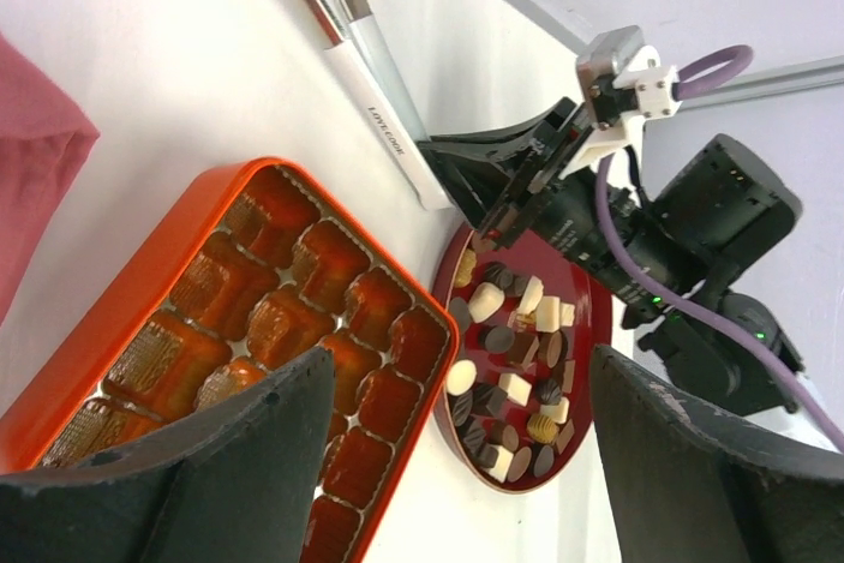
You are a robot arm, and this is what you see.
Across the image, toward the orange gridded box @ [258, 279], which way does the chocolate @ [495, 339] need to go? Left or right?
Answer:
Left
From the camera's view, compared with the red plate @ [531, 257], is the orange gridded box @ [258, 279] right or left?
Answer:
Left
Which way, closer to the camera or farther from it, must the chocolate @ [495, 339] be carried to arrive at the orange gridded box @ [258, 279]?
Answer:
Closer
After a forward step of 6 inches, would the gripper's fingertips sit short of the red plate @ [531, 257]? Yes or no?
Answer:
Yes
